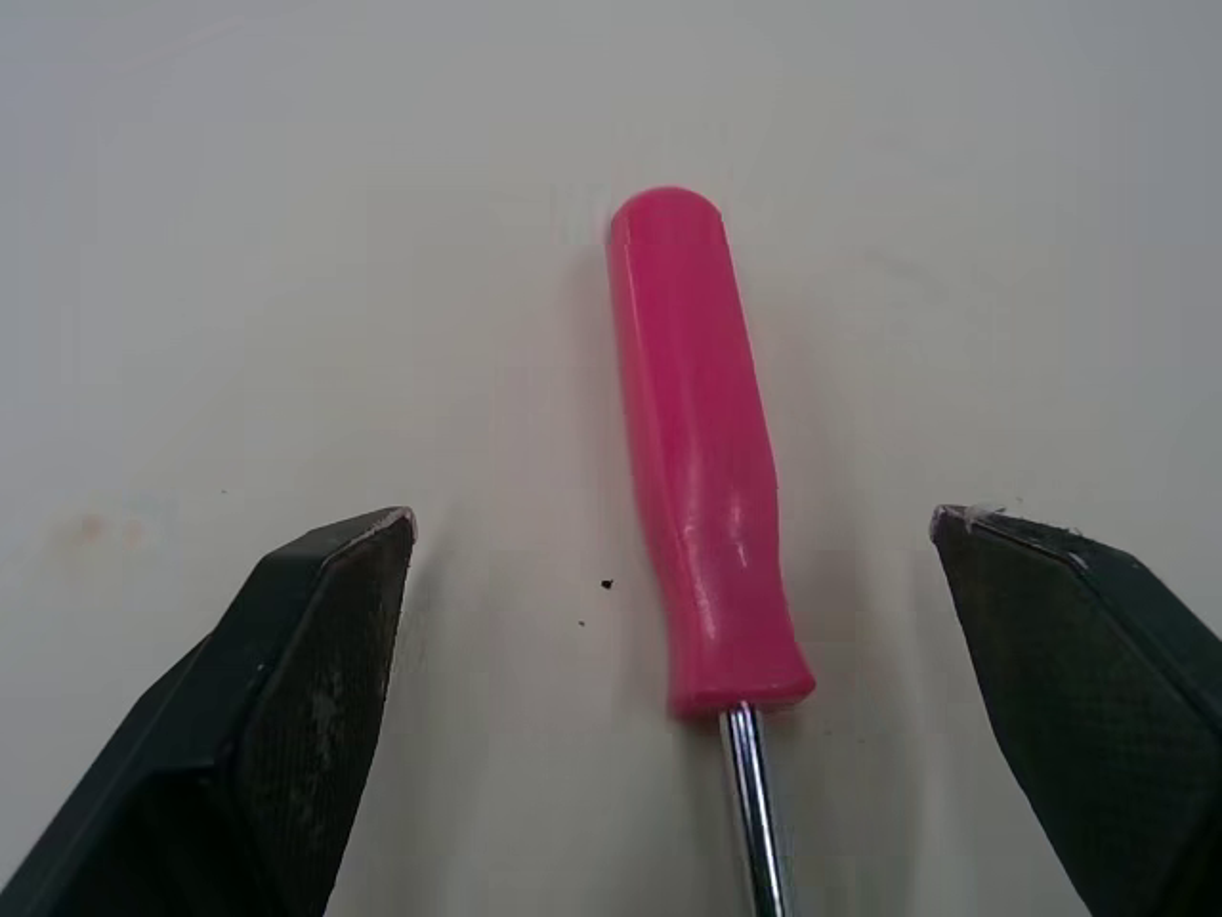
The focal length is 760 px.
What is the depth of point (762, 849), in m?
0.09
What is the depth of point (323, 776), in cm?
6.9
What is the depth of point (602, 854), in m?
0.10
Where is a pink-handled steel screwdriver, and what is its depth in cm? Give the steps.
Pixel: (703, 516)
Opposite edges: (654, 564), (778, 541)
Apparent size = sqrt((778 - 654)**2 + (564 - 541)**2) = 126 px
Real size ~ 1.8 cm
Depth = focal length * real size / apparent size = 760 * 1.8 / 126 = 10.9 cm
